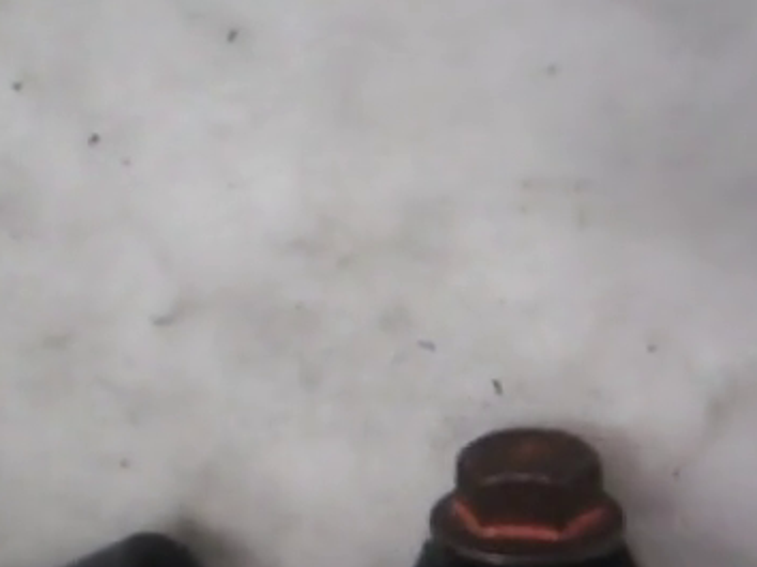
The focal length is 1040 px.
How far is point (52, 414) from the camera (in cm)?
11.7
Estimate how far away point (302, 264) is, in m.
0.11
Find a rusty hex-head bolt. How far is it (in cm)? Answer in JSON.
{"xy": [529, 497], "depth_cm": 10.4}
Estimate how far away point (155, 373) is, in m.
0.12
